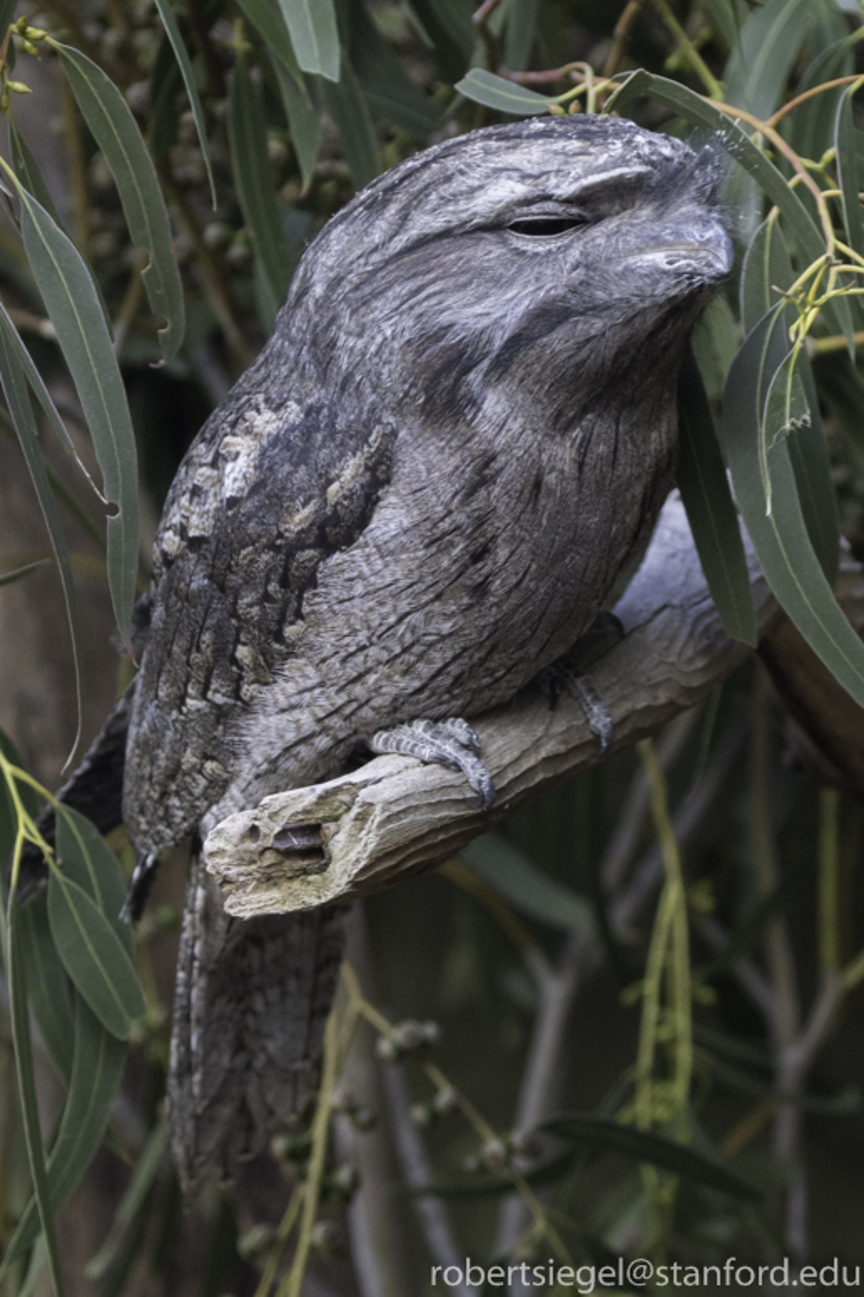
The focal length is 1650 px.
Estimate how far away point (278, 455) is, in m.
0.60
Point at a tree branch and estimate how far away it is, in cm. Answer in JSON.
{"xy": [515, 751], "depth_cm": 63.8}
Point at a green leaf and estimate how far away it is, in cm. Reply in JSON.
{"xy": [91, 386], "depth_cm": 56.9}
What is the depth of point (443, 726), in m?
0.63
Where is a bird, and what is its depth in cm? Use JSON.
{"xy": [396, 540], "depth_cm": 58.7}
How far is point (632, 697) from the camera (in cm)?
68.2
